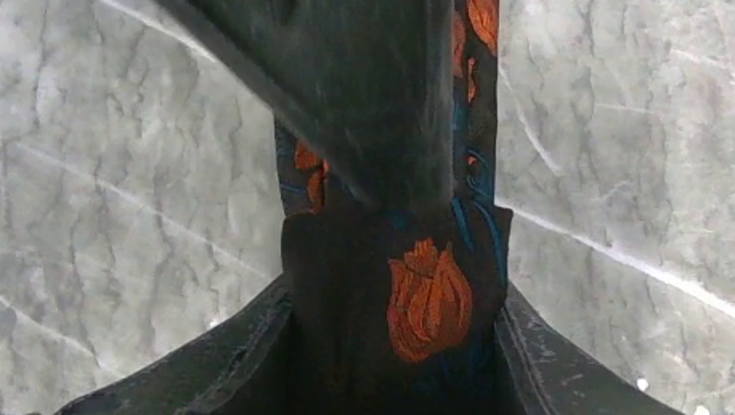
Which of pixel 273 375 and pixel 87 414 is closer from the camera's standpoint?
pixel 87 414

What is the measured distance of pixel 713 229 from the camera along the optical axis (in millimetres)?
150

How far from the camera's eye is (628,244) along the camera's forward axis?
0.497ft

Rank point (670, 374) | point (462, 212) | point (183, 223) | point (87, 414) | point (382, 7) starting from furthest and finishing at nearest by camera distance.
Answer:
point (183, 223), point (670, 374), point (462, 212), point (382, 7), point (87, 414)

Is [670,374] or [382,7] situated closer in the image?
[382,7]

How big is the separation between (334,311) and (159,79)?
0.09 meters

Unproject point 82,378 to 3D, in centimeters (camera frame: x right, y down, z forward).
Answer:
(-6.3, 3.8, 16.0)

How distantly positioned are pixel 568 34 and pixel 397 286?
0.09 meters

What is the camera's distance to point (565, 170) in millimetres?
158

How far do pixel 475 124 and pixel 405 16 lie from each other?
6.1 centimetres

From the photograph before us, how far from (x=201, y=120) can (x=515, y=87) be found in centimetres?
7.7

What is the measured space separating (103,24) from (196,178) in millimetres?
50

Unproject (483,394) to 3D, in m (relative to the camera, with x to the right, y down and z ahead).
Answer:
(0.020, 0.032, 0.117)

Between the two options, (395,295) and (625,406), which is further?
(395,295)

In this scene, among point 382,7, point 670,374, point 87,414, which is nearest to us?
point 87,414

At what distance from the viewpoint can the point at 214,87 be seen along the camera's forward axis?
0.573 feet

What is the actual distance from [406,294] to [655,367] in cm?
6.5

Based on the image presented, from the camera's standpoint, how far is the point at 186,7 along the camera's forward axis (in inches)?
3.79

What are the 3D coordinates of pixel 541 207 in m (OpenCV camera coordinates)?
(0.040, 0.000, 0.156)

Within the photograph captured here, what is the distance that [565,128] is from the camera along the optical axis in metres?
0.16

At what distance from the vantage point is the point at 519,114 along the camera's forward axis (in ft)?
0.53

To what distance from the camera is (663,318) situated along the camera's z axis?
14.6cm

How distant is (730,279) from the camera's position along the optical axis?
14.7cm
